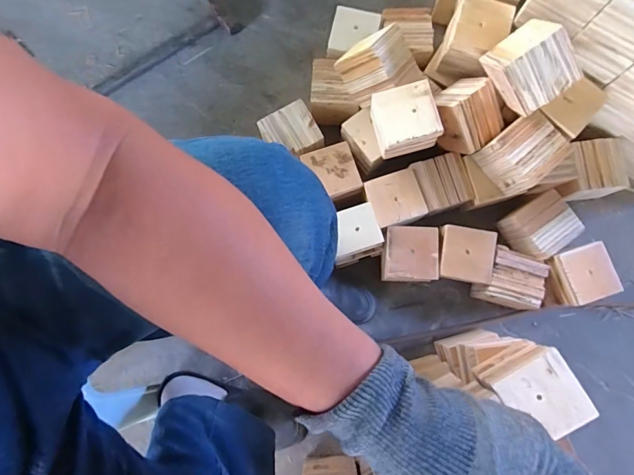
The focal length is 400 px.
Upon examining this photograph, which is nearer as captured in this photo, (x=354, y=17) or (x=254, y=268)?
(x=254, y=268)

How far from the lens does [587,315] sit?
771 millimetres

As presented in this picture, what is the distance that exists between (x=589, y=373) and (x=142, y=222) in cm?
86.4

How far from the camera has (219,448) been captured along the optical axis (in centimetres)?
55.7

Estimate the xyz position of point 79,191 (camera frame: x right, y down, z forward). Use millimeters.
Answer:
(-123, -24, 208)

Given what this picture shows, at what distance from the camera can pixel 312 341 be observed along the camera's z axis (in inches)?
8.73

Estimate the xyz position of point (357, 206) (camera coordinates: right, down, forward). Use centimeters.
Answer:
(7.1, -5.4, 70.7)

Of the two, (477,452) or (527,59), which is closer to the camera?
(477,452)

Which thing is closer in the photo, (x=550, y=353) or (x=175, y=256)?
(x=175, y=256)

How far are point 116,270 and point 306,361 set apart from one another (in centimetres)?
12.1

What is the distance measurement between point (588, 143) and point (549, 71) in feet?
0.744

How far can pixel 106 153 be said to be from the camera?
211 millimetres

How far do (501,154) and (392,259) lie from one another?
242 mm

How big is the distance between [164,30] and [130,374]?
2.369ft

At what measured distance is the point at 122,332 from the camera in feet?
1.170

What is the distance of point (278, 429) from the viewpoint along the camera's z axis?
689 mm

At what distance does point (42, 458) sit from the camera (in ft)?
1.066

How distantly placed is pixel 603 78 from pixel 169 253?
2.446 feet

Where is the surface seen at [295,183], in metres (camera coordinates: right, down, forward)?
(-0.017, -0.041, 0.307)

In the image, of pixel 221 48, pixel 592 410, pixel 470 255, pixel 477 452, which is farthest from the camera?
pixel 221 48

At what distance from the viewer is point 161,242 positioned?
8.47 inches

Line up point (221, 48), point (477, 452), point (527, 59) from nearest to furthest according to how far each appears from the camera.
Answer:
point (477, 452) < point (527, 59) < point (221, 48)

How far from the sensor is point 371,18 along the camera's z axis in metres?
0.769
